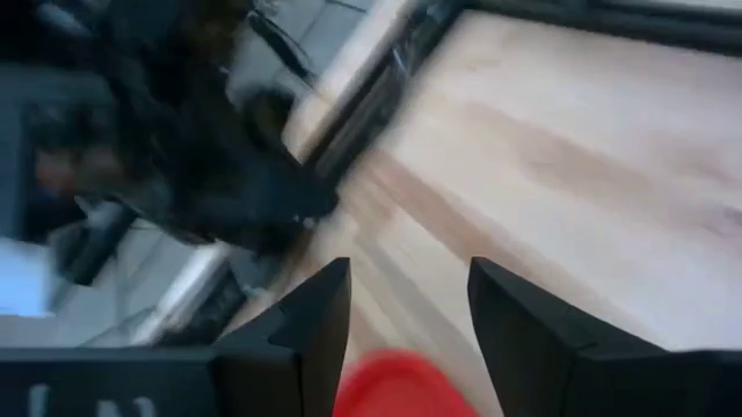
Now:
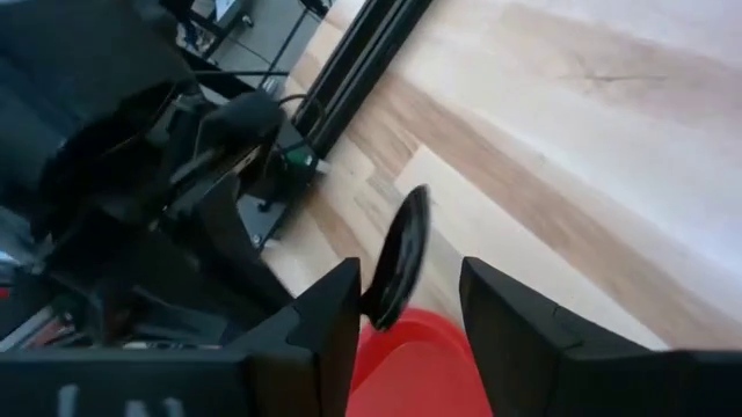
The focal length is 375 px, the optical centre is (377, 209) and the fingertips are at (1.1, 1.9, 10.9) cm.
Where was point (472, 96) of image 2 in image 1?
[443, 173]
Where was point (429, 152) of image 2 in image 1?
[407, 216]
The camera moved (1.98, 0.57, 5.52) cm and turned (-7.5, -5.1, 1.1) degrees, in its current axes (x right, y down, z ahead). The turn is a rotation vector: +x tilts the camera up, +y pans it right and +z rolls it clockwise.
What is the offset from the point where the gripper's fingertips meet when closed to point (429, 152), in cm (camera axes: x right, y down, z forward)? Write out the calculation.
In image 1: (407, 216)
Lens distortion: small
Without the rotation = (407, 216) rotated by (7.5, 5.1, -1.1) degrees = (441, 166)
Parallax in y = 166 - 152 = 14 px
Pixels from centre = 166 - 209 = -43 px
Depth = (focal length * move down - pixels from centre * move ahead) / parallax = (375 * 0.57 - (-43) * 5.52) / 14 = (213.75 - (-237.36)) / 14 = 451.11 / 14 = 32.2 cm
Right of the camera = (x - centre x) * depth / focal length = (429 - 377) * 32.2 / 375 = 4.5 cm
Down from the camera = (y - centre y) * depth / focal length = (152 - 209) * 32.2 / 375 = -4.9 cm
Offset = (right, down, depth) - fingertips = (4.5, -4.9, 32.2) - (1.1, 1.9, 10.9) = (3.4, -6.8, 21.3) cm
Is that point where the fingertips would close? no
